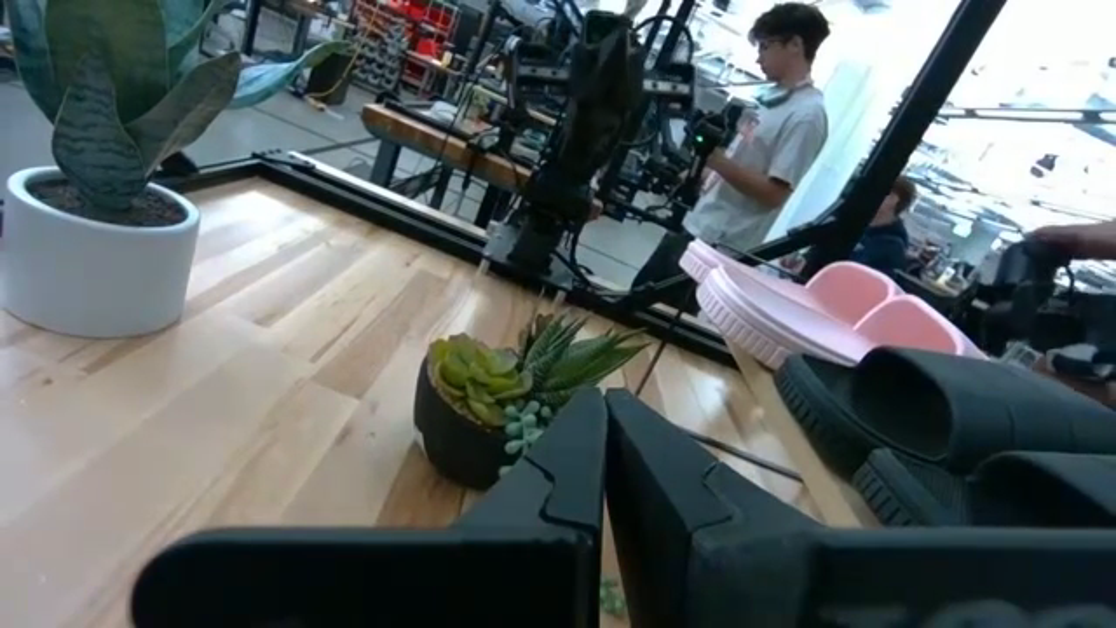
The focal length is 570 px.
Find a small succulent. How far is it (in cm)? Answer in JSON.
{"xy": [478, 381], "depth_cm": 33.6}
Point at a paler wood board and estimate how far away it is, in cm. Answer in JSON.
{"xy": [227, 421], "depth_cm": 32.8}
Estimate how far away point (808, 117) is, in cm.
195.7
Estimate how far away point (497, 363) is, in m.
0.355
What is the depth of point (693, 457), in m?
0.075
